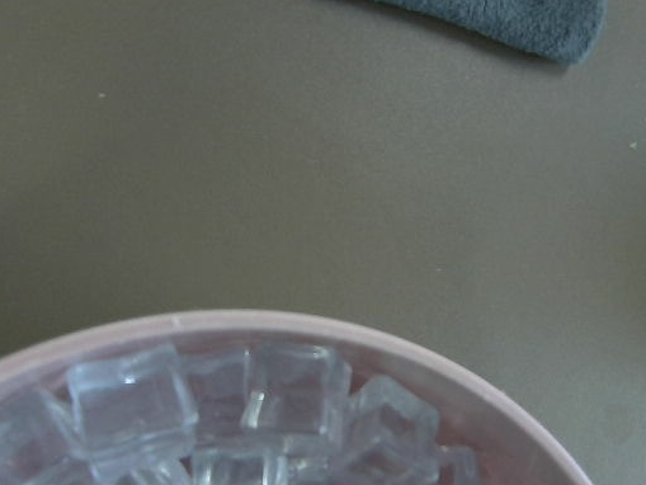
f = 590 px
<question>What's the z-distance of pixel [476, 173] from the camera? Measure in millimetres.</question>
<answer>about 230mm</answer>
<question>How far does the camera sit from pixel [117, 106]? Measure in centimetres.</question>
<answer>about 20.6cm</answer>
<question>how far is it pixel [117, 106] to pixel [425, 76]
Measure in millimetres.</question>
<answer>about 114mm</answer>
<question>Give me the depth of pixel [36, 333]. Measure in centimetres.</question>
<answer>about 19.8cm</answer>
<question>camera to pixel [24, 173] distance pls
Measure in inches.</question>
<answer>about 7.9in</answer>
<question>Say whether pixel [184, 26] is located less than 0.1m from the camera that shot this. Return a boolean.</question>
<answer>false</answer>
